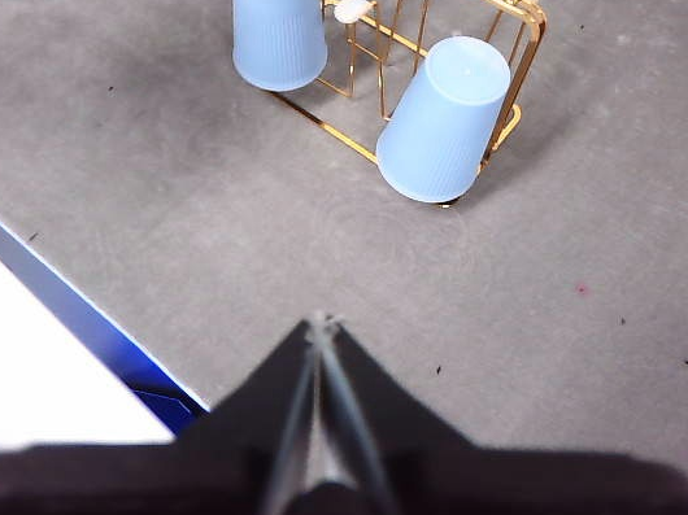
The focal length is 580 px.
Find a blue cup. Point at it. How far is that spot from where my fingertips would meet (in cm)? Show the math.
Where the fingertips would meet: at (323, 332), depth ≈ 13.4 cm
Blue cup: at (281, 53), depth ≈ 45.1 cm
Forward = object depth - fingertip depth = 45.1 - 13.4 = 31.7 cm
Right of the fingertips ≈ -3.3 cm
Down from the fingertips ≈ -15.4 cm
Straight-line distance = √(forward² + right² + down²) = √(31.7² + (-3.3)² + (-15.4)²) = 35.4 cm
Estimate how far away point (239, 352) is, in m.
0.447
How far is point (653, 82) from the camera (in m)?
0.545
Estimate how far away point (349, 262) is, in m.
0.476
